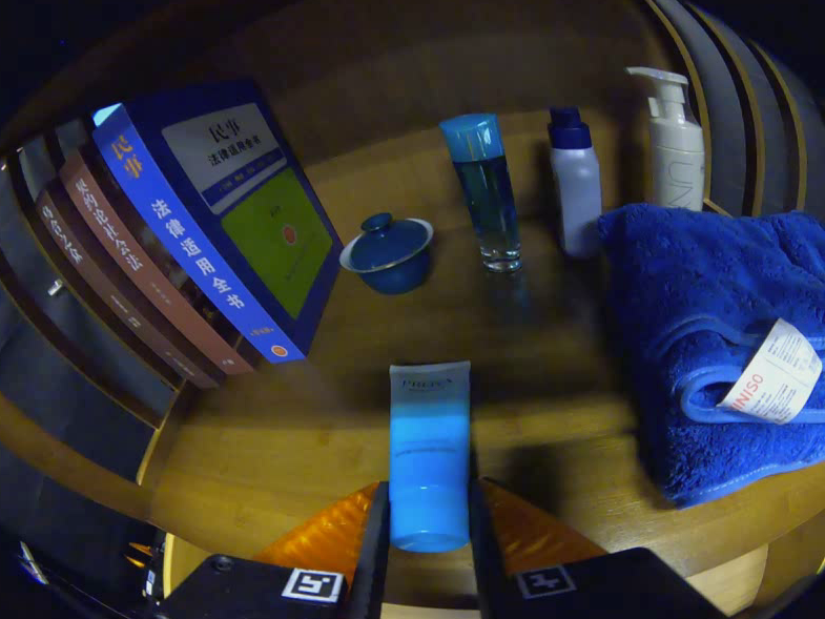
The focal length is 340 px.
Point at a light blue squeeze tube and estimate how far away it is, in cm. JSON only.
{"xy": [429, 456], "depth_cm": 14.0}
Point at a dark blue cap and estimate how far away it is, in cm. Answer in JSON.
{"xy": [571, 137], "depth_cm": 16.7}
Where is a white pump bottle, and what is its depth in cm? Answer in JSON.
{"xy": [674, 139], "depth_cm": 14.5}
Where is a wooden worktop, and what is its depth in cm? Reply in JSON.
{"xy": [295, 427], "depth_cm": 21.1}
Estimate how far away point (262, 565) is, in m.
0.062
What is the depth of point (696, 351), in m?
0.091
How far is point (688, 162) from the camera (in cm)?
15.2
